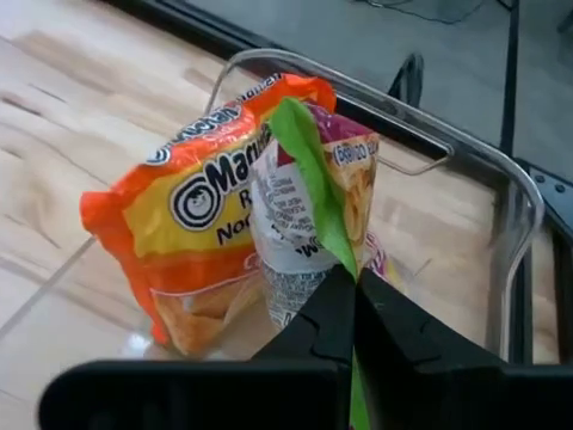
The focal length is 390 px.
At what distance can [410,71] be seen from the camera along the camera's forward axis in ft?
1.206

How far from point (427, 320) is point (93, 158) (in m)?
0.266

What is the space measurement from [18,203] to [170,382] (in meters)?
0.260

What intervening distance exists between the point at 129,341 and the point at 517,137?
2304 millimetres

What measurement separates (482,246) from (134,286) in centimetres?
26.3

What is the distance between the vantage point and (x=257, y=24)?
2.078m

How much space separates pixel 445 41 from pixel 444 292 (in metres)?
2.688

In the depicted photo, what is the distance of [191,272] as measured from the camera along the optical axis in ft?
0.514

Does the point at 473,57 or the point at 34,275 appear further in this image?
the point at 473,57

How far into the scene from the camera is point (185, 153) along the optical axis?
15.3 centimetres

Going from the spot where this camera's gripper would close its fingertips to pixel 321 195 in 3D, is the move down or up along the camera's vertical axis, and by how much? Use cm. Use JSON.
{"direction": "up", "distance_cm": 2.4}

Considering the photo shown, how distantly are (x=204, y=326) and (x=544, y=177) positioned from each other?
329 millimetres

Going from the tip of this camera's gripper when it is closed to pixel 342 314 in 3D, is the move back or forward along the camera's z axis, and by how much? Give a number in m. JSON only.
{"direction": "back", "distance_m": 0.034}

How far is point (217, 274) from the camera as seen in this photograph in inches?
6.36

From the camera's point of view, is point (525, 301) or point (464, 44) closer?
point (525, 301)

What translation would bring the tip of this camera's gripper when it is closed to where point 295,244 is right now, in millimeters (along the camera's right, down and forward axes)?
(-17, -11, 1)

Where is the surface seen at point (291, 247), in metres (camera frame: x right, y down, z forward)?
(0.002, 0.009, 0.110)

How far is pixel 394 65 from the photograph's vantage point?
2.162m

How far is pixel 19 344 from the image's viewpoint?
0.663 feet

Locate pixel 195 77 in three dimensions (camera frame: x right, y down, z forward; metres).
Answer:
(-0.079, -0.121, 0.348)

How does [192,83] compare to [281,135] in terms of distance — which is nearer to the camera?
[281,135]

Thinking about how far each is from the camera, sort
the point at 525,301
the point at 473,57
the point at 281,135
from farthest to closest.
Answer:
the point at 473,57 → the point at 525,301 → the point at 281,135

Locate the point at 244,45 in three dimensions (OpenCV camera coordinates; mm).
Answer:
(-38, -155, 361)

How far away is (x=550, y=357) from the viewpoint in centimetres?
25.6

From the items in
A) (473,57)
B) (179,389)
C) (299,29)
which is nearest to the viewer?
(179,389)

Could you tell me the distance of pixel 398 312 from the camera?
0.073 metres

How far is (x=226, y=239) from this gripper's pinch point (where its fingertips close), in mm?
68
